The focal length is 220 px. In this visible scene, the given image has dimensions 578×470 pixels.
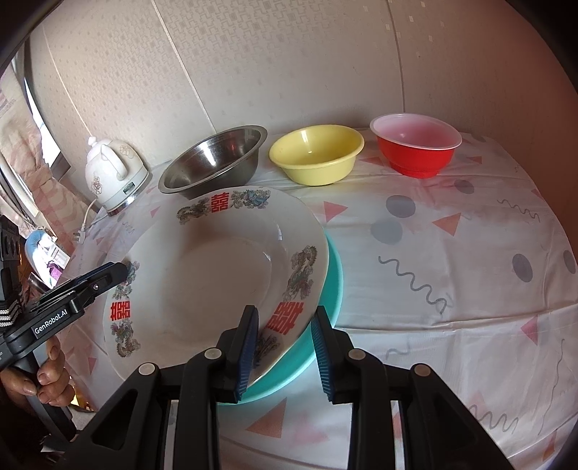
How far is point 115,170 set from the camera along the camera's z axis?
0.35m

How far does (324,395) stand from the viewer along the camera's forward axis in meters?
0.12

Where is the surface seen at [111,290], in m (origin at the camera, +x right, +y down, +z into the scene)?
(-0.159, 0.036, 0.155)

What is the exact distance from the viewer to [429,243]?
16.7 centimetres

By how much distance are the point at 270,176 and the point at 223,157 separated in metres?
0.11

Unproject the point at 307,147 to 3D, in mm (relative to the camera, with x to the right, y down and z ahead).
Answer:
(31, -145, 284)

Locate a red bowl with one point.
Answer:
[415,144]

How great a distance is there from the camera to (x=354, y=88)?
0.30 metres

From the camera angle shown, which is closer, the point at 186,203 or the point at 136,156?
the point at 186,203

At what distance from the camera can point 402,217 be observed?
0.19 metres

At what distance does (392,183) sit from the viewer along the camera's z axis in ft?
0.74

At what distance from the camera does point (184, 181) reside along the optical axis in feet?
1.04

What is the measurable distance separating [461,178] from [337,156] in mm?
171

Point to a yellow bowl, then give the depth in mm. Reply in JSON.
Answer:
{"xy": [316, 153], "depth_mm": 285}

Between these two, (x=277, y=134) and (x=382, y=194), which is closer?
(x=382, y=194)

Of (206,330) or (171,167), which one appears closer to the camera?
(206,330)

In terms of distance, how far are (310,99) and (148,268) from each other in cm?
38.1

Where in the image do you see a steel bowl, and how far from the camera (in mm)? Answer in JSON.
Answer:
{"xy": [213, 162], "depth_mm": 342}

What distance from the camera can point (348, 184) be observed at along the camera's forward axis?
240 mm

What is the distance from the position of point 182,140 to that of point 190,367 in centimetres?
51.7
